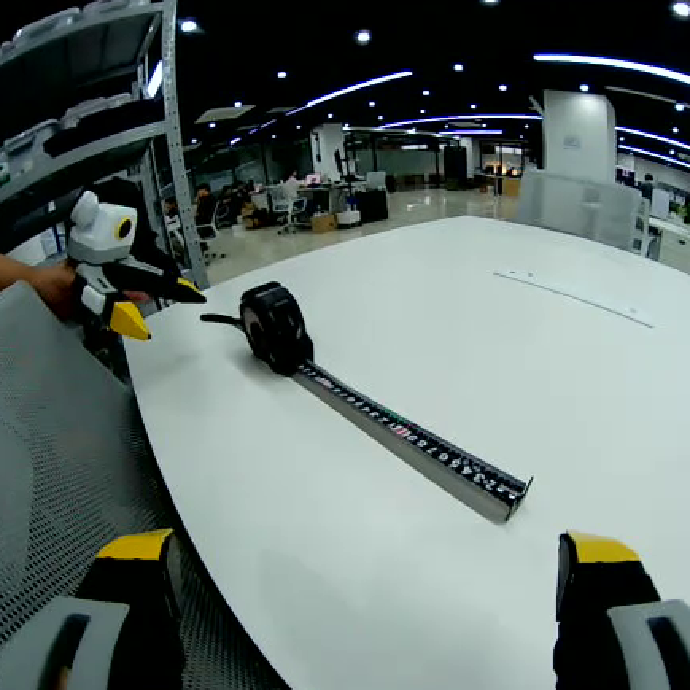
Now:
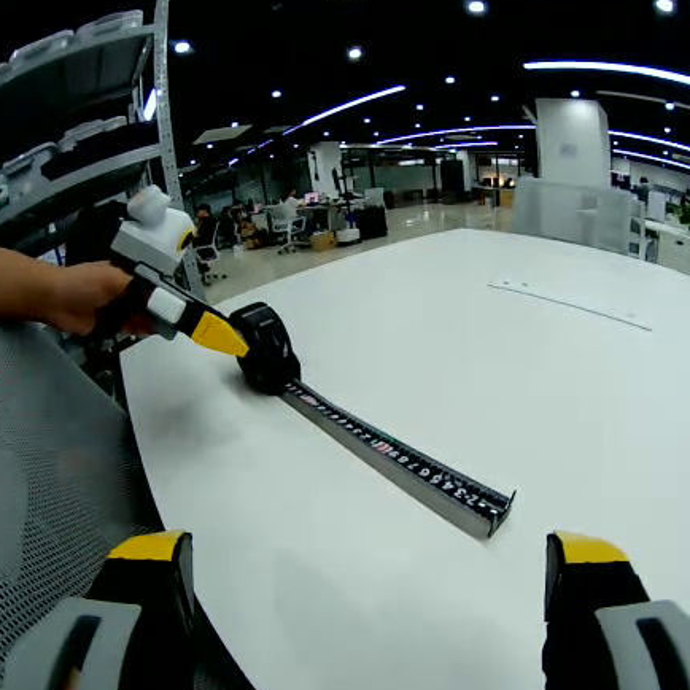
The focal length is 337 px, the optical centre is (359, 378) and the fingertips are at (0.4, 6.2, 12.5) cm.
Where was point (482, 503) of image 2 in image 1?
[500, 489]
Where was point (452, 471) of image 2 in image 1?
[470, 456]
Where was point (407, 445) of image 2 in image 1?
[426, 430]
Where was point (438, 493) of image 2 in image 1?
[456, 477]
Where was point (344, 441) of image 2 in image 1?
[360, 423]
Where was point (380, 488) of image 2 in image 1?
[397, 471]
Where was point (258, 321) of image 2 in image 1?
[272, 302]
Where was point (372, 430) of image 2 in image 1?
[390, 413]
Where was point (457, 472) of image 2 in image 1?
[475, 458]
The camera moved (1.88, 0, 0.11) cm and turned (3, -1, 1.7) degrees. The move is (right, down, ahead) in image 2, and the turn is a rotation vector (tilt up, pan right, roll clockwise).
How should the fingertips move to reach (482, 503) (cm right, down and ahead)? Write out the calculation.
Match in image 1: (500, 489)
Lens distortion: too large to triangulate
Depth ≈ 18.6 cm
Right of the camera ≈ 7.4 cm
Down from the camera ≈ 7.6 cm
Offset = (right, down, depth) - fingertips = (7.4, 7.6, 18.6) - (0.4, 6.2, 12.5) = (7.0, 1.4, 6.1) cm
Would the fingertips close on that exact spot? no
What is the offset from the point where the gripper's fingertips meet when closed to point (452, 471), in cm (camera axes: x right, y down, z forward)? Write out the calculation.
Match in image 1: (470, 456)
Lens distortion: small
With the camera's turn undone = (470, 456) rotated by (-3, 1, -1.7) degrees = (481, 472)
Parallax in x = 481 - 452 = 29 px
Pixels from centre = 481 - 359 = 122 px
Depth = (focal length * move right - pixels from centre * move ahead) / parallax = (337 * 1.88 - 122 * 0.11) / 29 = (633.56 - 13.42) / 29 = 620.14 / 29 = 21.4 cm
Right of the camera ≈ 6.2 cm
Down from the camera ≈ 6.2 cm
Offset = (right, down, depth) - fingertips = (6.2, 6.2, 21.4) - (0.4, 6.2, 12.5) = (5.8, 0.0, 8.9) cm
Would the fingertips close on that exact spot? no
